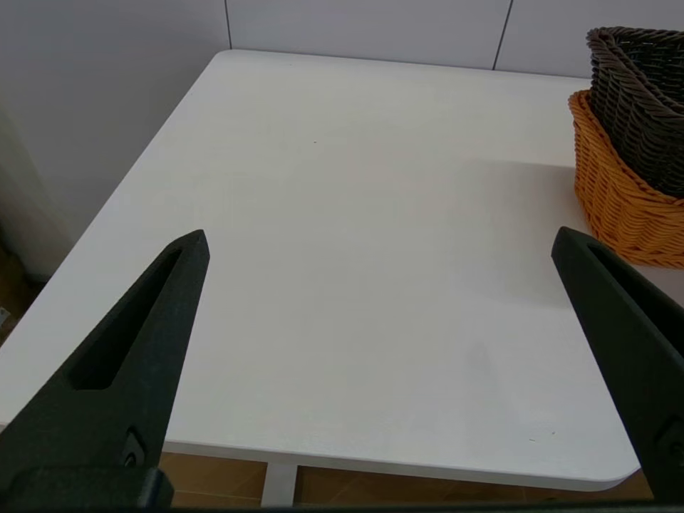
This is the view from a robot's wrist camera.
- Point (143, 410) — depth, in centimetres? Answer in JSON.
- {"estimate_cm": 7.8}
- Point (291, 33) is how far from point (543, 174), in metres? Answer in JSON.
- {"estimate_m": 0.410}
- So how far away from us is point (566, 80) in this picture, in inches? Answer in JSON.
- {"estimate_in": 27.0}
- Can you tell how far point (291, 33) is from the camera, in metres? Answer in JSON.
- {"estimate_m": 0.667}
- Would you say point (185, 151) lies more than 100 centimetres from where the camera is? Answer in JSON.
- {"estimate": false}
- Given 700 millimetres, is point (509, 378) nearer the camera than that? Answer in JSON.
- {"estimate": true}
